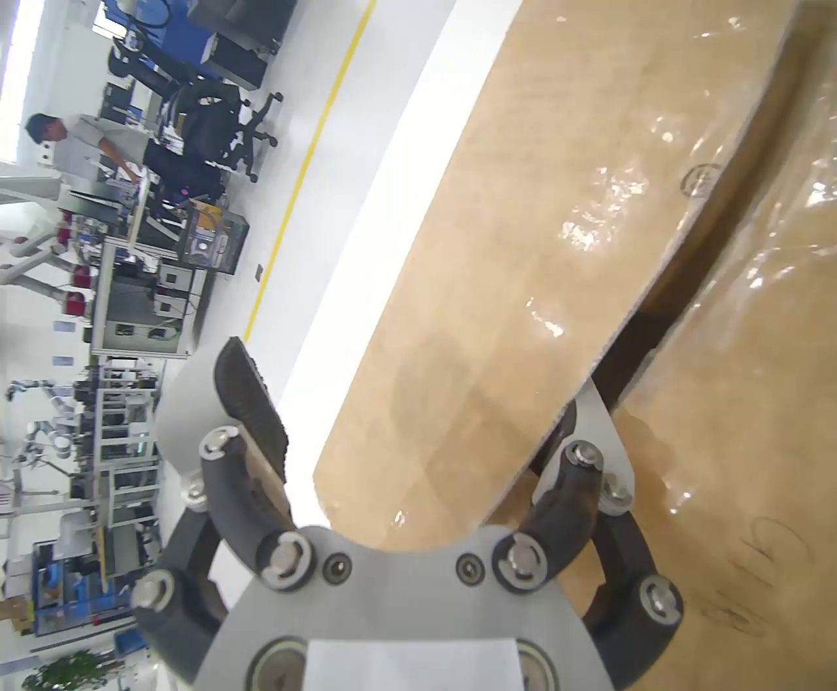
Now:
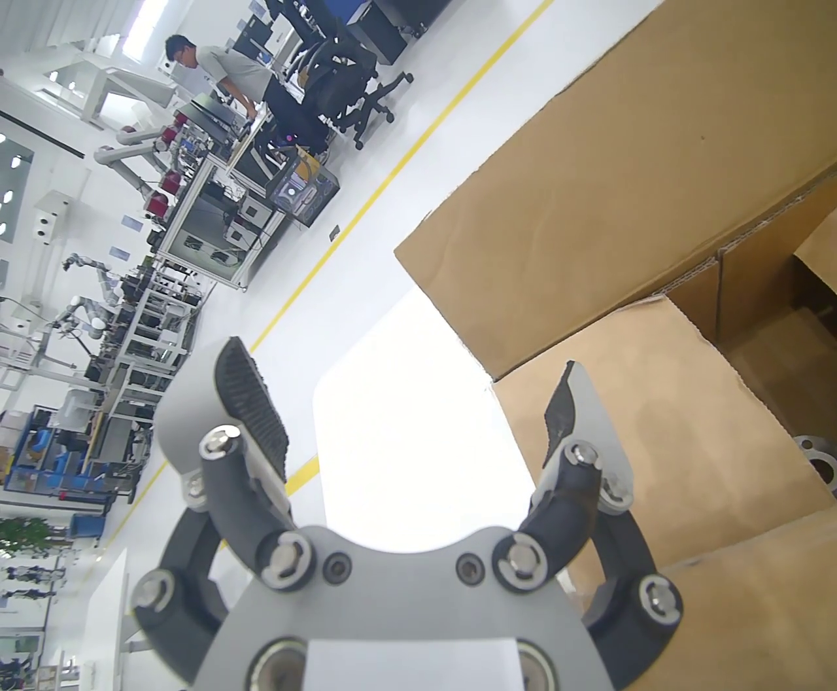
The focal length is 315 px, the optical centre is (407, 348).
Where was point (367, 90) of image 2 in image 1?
[242, 121]
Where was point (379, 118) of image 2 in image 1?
[263, 144]
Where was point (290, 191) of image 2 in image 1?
[201, 245]
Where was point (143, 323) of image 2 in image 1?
[108, 424]
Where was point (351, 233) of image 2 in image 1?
[274, 267]
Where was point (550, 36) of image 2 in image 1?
[394, 15]
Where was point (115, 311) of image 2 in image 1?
[75, 423]
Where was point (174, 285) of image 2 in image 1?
[127, 374]
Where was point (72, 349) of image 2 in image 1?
[48, 475]
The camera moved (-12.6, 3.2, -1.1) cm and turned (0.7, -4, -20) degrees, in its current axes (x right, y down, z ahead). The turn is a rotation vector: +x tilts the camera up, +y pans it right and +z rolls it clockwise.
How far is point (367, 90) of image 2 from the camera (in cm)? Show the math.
In image 1: (242, 121)
Lens distortion: too large to triangulate
Depth by eye ≈ 272.1 cm
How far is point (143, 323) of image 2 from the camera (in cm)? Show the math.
In image 1: (108, 424)
Lens distortion: too large to triangulate
Depth by eye ≈ 422.3 cm
